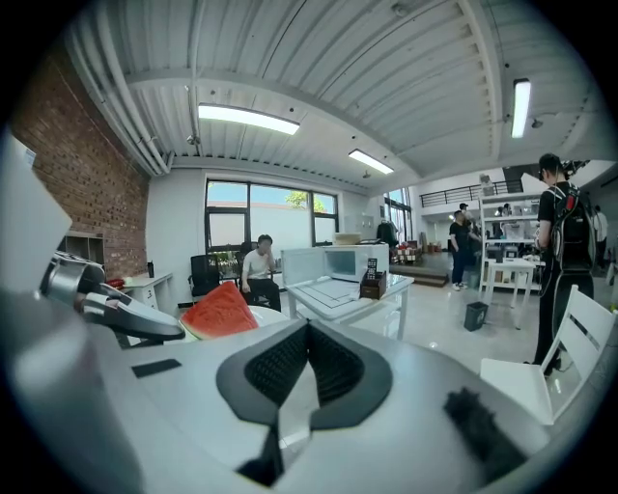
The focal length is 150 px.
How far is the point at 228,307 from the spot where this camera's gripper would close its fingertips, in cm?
9.0

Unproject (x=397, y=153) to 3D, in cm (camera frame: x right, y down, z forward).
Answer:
(163.5, -180.1, 225.6)

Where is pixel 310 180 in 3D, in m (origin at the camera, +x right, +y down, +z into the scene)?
(-0.028, -1.723, 3.524)

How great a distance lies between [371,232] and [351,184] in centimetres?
160.4

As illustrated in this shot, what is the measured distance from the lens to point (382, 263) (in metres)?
0.908

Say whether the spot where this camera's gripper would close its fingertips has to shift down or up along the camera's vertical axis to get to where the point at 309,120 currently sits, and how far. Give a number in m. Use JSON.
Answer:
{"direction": "up", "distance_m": 1.909}

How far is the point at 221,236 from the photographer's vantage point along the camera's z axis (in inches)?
112.27

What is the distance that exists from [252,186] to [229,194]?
1.883 feet

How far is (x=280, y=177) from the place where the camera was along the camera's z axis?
3210 millimetres

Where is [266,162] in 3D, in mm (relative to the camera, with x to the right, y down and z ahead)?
(-988, -1905, 2889)

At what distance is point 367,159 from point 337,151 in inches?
27.75

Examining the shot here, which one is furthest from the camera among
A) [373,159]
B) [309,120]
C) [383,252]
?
[373,159]

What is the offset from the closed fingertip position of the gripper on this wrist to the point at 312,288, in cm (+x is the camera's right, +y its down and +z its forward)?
(1.2, 19.9, 77.3)

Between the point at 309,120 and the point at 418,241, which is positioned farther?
the point at 418,241

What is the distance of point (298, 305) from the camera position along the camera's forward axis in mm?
1013

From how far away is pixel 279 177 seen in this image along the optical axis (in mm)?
3197

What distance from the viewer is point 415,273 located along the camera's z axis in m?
3.025

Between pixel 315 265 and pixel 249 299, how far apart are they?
1211 millimetres

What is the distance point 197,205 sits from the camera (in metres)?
2.347

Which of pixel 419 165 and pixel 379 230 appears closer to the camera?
pixel 419 165

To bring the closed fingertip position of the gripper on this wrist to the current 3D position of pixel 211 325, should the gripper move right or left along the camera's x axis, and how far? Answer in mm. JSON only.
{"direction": "left", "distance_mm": 97}

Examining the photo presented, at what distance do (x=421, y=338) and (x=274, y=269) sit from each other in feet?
6.778

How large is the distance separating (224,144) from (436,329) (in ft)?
13.665

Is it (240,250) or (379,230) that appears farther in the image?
(379,230)

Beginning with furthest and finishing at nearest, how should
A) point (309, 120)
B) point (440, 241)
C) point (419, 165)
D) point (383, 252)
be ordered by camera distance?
point (440, 241)
point (419, 165)
point (309, 120)
point (383, 252)

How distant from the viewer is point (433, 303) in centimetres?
187.7

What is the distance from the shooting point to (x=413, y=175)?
3.183 m
